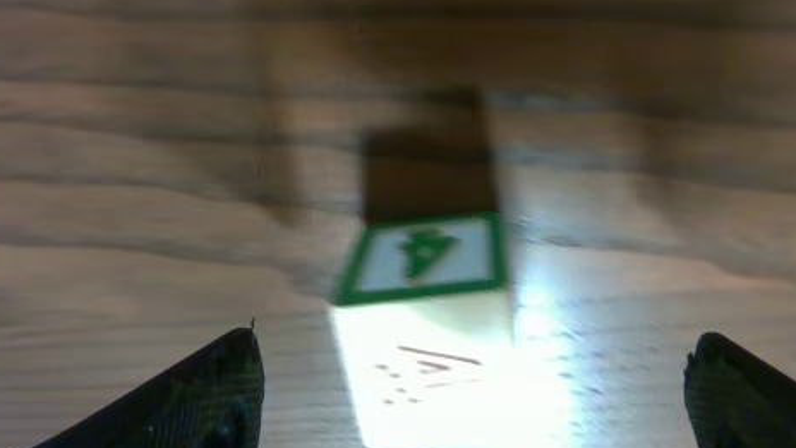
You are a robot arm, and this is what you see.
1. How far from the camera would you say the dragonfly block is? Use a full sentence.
From the lens, the dragonfly block is about 0.088 metres away.
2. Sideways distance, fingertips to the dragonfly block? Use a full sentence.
Measured sideways from the fingers, the position of the dragonfly block is 0.008 metres to the left.
